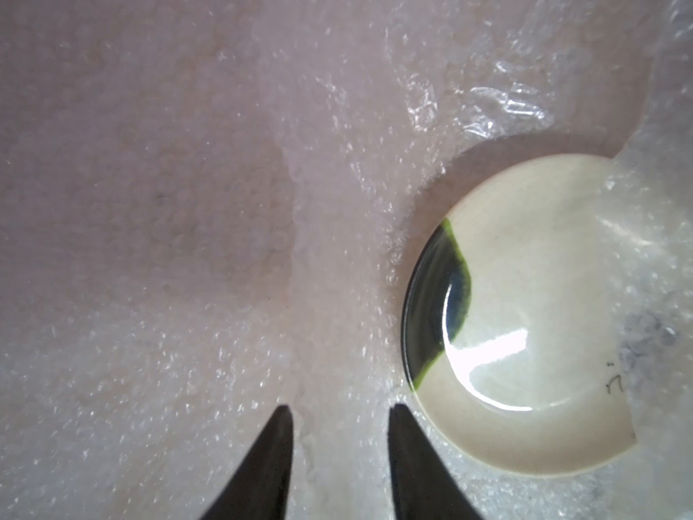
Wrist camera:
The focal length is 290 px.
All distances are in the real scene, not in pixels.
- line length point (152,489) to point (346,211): 182 mm.
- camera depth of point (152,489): 163 mm.
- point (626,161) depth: 148 mm.
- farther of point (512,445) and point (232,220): Point (512,445).
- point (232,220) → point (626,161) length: 198 mm.
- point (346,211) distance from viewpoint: 146 mm.
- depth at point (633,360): 163 mm.
